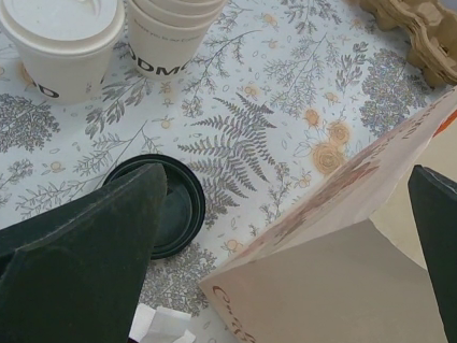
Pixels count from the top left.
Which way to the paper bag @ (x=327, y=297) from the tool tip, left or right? Right.
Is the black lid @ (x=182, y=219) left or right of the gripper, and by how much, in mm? 99 mm left.
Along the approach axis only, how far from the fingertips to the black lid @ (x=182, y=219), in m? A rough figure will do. 0.10 m.
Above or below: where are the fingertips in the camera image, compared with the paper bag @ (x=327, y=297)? Above.
